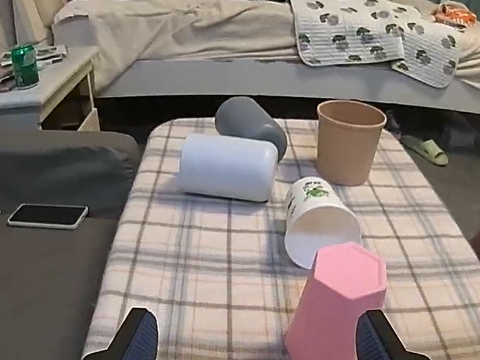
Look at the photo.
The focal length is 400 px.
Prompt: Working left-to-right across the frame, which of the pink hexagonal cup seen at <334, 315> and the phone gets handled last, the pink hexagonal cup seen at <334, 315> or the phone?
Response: the pink hexagonal cup

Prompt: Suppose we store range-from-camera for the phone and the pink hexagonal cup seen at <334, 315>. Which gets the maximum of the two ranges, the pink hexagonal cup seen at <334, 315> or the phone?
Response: the phone

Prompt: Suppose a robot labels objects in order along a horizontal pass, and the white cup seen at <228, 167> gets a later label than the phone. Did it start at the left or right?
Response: left

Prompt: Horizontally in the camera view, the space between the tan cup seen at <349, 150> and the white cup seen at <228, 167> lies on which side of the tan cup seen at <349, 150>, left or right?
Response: left

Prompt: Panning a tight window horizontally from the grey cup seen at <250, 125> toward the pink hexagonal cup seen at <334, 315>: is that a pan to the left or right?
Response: right

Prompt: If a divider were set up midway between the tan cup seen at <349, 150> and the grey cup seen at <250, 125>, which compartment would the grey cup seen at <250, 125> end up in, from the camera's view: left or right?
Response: left

